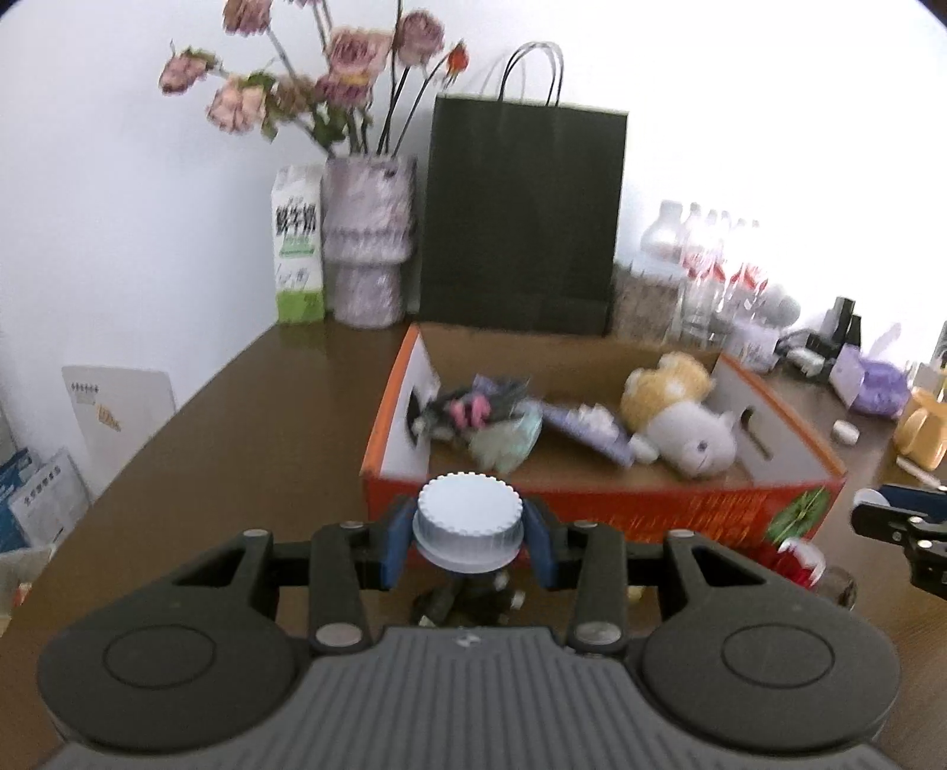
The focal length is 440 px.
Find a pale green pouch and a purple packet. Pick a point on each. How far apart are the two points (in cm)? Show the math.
Pale green pouch: at (509, 436), depth ≈ 31.8 cm
Purple packet: at (586, 430), depth ≈ 34.1 cm
Offset across the image ≈ 6.4 cm
Depth offset = 34.1 - 31.8 = 2.3 cm
Total distance = √(offset across the image² + depth offset²) = √(6.4² + 2.3²) = 6.8 cm
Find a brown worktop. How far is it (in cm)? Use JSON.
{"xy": [237, 427], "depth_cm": 37.5}
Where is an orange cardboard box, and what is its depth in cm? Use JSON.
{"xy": [598, 507], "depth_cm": 22.4}
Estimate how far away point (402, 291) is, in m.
0.64
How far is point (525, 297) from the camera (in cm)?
58.3
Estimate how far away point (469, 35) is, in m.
0.50
